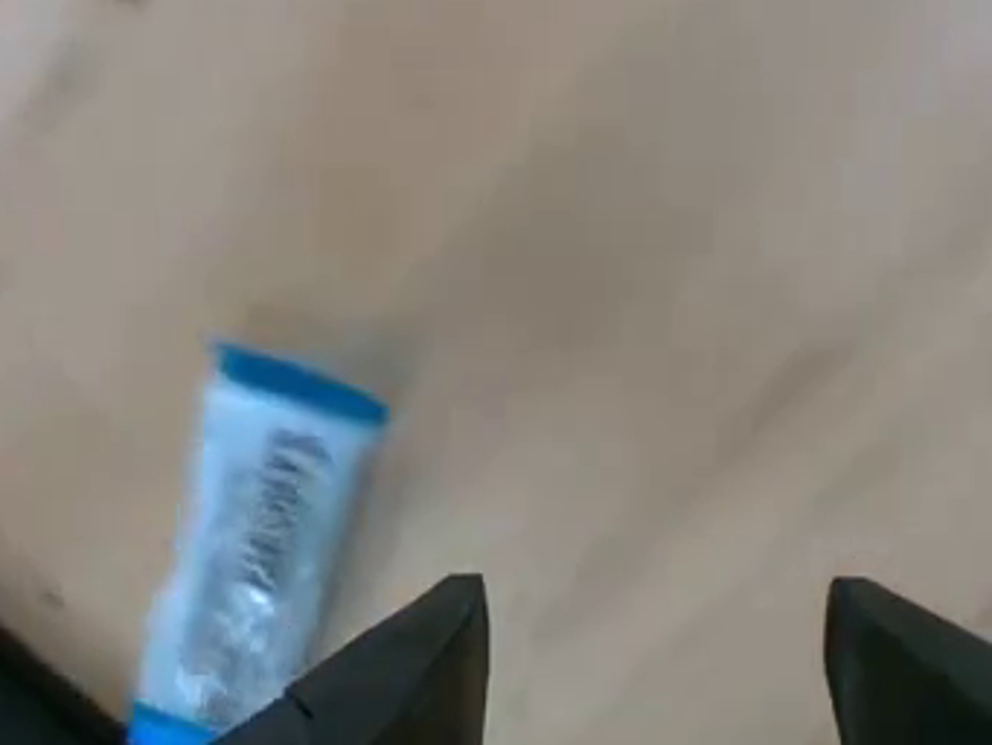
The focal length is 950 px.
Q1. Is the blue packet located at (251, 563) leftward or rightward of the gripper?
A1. Left, that's it.

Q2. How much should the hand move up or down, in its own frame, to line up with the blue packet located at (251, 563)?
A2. It's 2.1 centimeters down in the gripper's frame.

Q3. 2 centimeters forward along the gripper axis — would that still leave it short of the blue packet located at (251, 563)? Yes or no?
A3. Yes.

